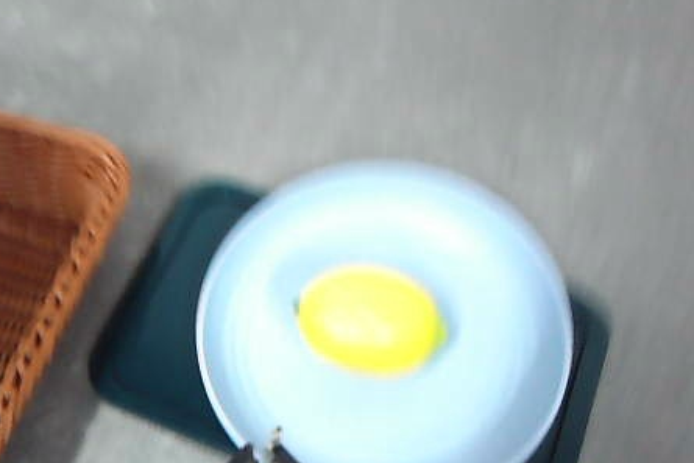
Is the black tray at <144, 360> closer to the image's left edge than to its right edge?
yes

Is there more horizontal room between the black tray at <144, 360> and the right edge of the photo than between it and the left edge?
yes

